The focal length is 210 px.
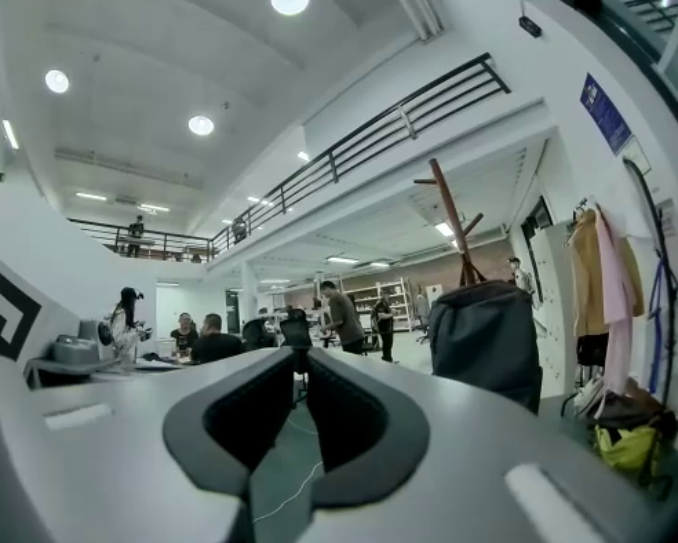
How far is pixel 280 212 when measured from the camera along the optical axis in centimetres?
403.2

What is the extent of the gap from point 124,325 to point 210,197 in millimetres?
6291

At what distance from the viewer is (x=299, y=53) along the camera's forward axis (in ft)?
9.56

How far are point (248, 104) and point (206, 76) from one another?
1.21 m

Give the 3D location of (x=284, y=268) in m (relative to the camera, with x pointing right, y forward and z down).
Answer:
(-1.507, 5.660, -0.082)

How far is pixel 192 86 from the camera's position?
111.11 inches

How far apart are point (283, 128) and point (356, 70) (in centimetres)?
194.7

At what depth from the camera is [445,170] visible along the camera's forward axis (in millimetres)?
1989

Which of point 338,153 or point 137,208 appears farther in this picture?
point 137,208

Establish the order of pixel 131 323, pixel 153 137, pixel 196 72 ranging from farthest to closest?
pixel 153 137
pixel 196 72
pixel 131 323

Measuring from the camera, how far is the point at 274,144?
160.69 inches

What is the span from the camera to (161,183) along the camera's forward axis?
17.480ft

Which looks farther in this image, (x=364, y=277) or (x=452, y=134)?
(x=364, y=277)

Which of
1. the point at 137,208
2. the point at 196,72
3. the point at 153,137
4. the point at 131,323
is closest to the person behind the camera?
the point at 131,323

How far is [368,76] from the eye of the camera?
2778 millimetres

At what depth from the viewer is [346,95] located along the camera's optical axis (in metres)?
3.08

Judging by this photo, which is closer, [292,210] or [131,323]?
[131,323]

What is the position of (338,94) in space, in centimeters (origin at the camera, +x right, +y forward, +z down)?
(11.1, 315.7, -332.8)

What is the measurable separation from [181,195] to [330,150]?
21.799 ft

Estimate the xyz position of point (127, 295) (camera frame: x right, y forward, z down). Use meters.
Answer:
(-2.174, 1.521, 0.328)

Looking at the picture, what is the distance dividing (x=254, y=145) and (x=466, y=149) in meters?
4.80

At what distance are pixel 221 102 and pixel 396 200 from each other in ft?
15.38

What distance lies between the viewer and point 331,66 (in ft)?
9.62
